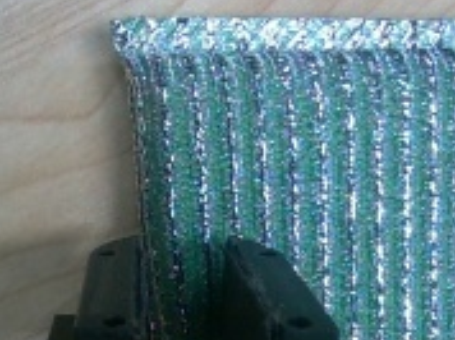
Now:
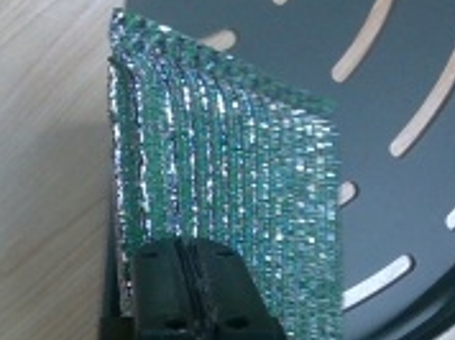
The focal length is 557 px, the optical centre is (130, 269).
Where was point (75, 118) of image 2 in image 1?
out of view
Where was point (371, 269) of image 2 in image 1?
out of view
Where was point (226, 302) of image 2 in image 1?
on the gripper
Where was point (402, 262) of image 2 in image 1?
out of view
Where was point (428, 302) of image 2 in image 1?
out of view
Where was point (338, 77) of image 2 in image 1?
out of view
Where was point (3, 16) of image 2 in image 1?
out of view
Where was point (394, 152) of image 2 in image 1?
out of view
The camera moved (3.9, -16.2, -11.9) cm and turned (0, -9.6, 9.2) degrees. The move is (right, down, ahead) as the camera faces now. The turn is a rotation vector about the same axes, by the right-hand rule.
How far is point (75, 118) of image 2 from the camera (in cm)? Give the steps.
Same point in image 1: out of view, so can't triangulate
Estimated depth ~ 22.5 cm
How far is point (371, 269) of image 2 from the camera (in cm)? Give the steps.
Same point in image 1: out of view, so can't triangulate
Estimated depth ~ 23.7 cm
